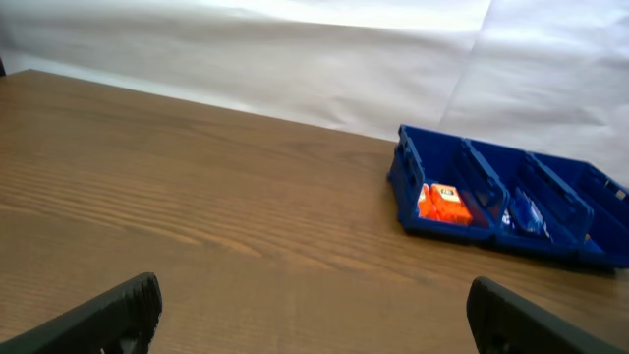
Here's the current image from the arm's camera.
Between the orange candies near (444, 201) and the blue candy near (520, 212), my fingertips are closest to the orange candies.
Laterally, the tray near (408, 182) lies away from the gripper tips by 4.2 in to the right.
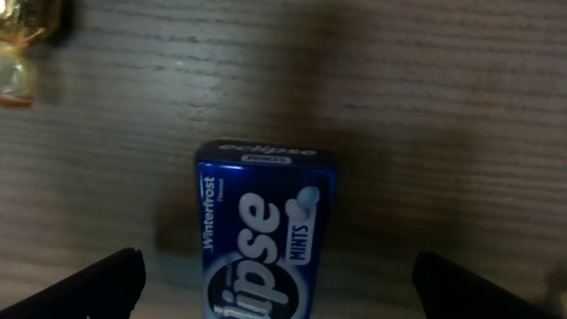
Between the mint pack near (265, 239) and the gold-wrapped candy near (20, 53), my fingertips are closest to the mint pack.
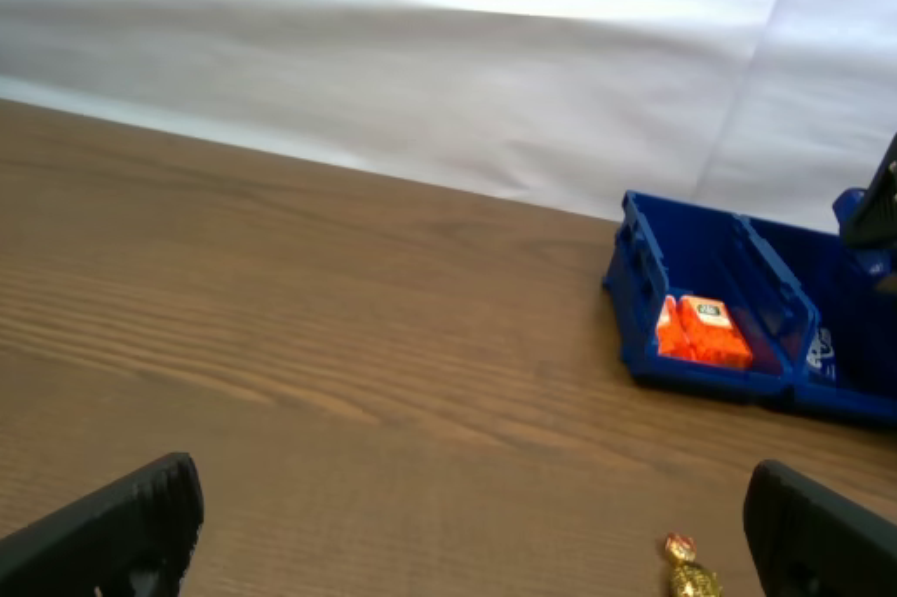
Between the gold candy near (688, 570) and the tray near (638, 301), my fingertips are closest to the gold candy.
